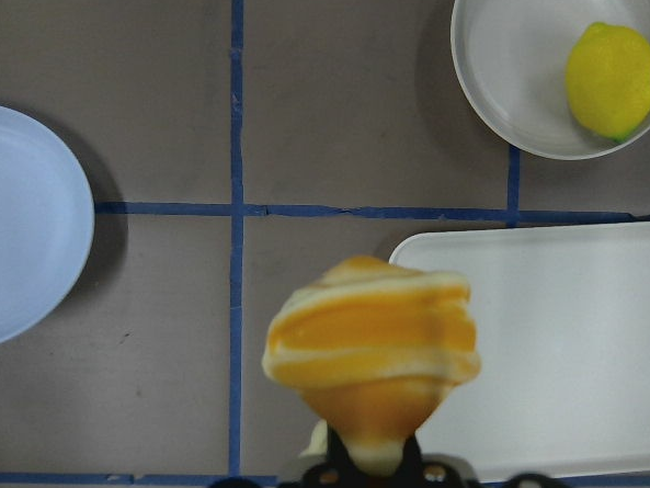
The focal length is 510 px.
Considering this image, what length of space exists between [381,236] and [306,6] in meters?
0.20

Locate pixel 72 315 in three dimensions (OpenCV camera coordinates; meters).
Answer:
(-0.216, 0.061, 0.438)

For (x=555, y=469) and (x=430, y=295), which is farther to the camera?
(x=555, y=469)

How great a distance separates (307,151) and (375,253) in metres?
0.10

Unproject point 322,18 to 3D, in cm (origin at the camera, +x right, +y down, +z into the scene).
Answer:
(-0.2, -19.0, 43.0)

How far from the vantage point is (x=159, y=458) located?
17.55 inches

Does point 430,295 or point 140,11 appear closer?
point 430,295

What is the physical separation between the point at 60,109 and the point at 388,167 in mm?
280

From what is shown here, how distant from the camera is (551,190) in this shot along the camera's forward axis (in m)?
0.44

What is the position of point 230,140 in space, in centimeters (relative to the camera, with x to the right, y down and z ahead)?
(-8.0, -8.7, 43.4)

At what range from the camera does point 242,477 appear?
1.470 ft

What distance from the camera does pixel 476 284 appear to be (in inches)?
17.36

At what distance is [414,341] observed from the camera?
123mm

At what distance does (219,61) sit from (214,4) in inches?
1.85

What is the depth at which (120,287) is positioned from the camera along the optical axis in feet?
1.44

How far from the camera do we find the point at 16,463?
1.456 ft

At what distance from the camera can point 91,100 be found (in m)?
0.43

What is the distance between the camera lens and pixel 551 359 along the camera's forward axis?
44.5 centimetres

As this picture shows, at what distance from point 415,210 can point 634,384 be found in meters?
0.25

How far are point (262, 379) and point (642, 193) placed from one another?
370 millimetres
